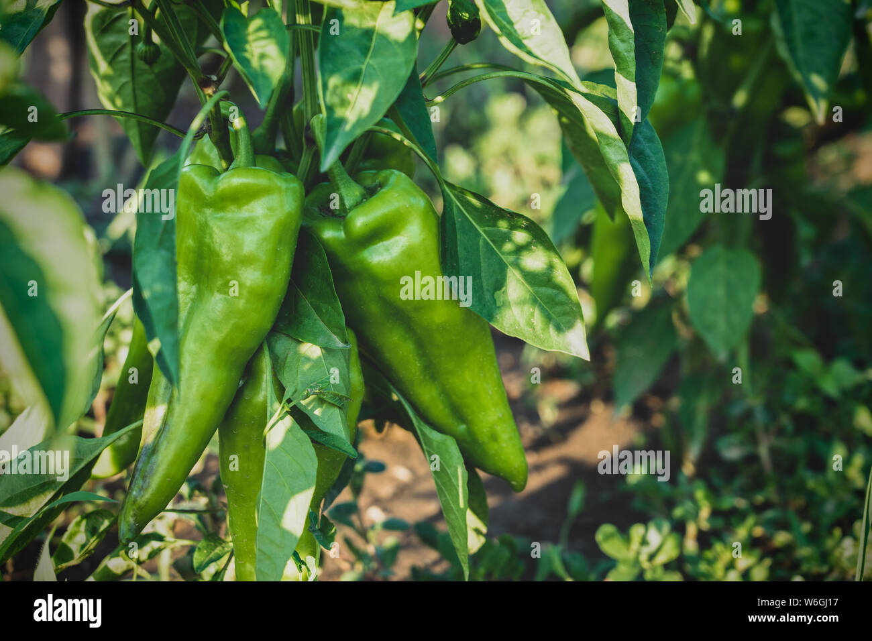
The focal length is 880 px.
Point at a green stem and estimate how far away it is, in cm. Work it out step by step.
Location: (122, 115)
Opposite edges: (60, 113), (184, 132)
Apparent span = √((184 − 60)² + (132 − 113)²) = 125 px
True span ≈ 4.7 cm
Depth = focal length × true span / apparent span = 880 × 4.7 / 125 = 33.1 cm
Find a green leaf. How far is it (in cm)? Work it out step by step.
Location: (159, 272)
Opposite edges: (157, 165), (173, 383)
Apparent span = √((173 − 157)² + (383 − 165)²) = 219 px
True span ≈ 6.4 cm
Depth = focal length × true span / apparent span = 880 × 6.4 / 219 = 25.7 cm
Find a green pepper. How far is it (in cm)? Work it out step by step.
Location: (212, 316)
Opposite edges: (129, 540), (247, 142)
Apparent span = √((247 − 129)² + (540 − 142)²) = 415 px
True span ≈ 14.4 cm
Depth = focal length × true span / apparent span = 880 × 14.4 / 415 = 30.5 cm
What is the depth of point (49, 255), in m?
0.22
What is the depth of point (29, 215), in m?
0.22
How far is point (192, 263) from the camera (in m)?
0.31
